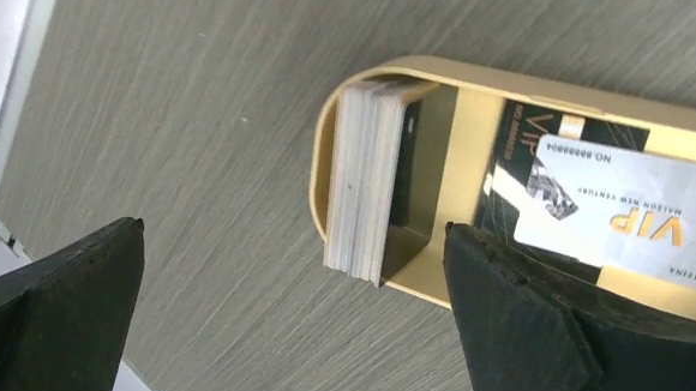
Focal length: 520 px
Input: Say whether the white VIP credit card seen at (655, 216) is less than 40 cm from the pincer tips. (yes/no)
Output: Yes
